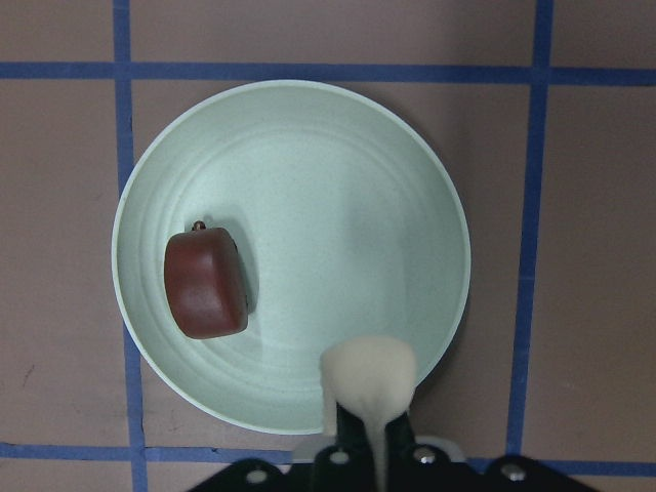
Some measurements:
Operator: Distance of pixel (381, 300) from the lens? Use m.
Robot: 0.284 meters
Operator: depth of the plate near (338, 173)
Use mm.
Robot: 275 millimeters
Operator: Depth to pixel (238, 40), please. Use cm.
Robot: 27.0 centimeters
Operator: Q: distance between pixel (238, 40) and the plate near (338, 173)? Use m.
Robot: 0.095 meters
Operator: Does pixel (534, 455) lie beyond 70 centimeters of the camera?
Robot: no
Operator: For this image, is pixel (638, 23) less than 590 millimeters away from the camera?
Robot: yes
